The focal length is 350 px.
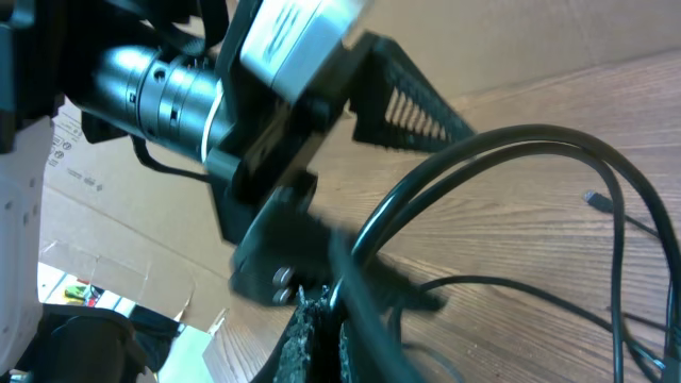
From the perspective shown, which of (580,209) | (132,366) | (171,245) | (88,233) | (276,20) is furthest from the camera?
(171,245)

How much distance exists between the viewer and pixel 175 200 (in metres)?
0.902

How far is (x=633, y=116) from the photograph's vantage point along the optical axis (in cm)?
44.5

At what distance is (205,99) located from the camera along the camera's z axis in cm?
15.1

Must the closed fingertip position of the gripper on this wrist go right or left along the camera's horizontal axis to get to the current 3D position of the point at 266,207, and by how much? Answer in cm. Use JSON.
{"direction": "left", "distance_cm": 2.3}

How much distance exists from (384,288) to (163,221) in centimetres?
89.7

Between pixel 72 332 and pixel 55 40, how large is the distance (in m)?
0.227

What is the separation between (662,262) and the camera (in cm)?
34.3

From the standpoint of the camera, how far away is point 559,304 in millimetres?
386

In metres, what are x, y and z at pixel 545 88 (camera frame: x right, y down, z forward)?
(0.351, -0.171, 0.580)

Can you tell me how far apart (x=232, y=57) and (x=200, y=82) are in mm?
44

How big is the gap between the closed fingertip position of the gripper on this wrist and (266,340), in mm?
745

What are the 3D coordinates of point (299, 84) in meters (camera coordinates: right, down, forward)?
(-0.012, -0.034, 0.113)

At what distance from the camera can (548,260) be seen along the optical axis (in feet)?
1.387

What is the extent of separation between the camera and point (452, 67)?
2.262 feet

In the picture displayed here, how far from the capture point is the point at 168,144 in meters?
0.164

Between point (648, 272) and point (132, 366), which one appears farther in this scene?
point (648, 272)

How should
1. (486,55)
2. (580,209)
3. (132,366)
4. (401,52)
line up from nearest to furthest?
(401,52) → (132,366) → (580,209) → (486,55)

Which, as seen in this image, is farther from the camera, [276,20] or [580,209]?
[580,209]

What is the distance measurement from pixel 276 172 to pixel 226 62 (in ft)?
0.163

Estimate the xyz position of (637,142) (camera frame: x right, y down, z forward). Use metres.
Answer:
(0.371, -0.059, 0.423)

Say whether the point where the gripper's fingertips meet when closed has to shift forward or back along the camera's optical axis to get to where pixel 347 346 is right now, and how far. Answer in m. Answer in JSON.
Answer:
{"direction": "back", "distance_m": 0.029}

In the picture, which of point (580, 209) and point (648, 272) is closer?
point (648, 272)

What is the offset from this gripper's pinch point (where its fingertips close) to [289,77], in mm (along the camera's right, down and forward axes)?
(-15, -71, 16)

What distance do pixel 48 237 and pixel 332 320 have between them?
0.947 metres

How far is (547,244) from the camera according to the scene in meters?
0.435

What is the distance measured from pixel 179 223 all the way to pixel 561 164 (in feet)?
2.815
